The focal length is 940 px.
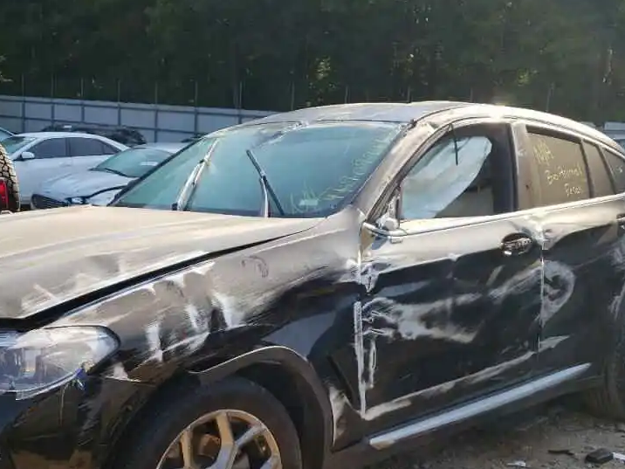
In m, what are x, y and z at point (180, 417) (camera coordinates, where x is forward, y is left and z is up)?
(2.86, 0.41, -0.56)

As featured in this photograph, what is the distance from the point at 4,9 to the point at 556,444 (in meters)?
40.4

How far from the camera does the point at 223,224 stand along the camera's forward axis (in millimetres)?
3556

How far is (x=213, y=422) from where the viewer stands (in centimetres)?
301

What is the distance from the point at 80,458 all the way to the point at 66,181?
10.9 m

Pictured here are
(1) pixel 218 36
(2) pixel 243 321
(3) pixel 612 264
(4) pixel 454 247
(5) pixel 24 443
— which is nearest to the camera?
(5) pixel 24 443

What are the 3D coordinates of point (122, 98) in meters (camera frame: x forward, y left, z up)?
(39.07, 7.90, 5.64)

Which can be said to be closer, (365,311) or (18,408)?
(18,408)

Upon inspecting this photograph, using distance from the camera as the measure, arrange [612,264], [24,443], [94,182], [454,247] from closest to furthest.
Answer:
[24,443] → [454,247] → [612,264] → [94,182]

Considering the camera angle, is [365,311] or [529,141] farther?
[529,141]

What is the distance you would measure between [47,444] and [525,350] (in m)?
2.35

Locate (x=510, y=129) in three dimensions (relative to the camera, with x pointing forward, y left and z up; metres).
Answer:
(4.46, -0.93, 0.49)

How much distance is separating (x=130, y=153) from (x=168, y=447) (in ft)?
40.4

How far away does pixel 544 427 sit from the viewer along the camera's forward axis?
5029 millimetres

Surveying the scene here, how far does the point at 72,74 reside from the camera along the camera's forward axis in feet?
134

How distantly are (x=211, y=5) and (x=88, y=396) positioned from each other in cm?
3156

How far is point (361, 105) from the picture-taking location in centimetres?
462

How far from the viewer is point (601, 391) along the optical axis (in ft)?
16.2

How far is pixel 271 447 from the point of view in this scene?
3.18 meters

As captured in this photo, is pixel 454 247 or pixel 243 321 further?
pixel 454 247

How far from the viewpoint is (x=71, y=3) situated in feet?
130

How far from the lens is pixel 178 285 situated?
118 inches

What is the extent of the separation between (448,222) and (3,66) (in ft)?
139
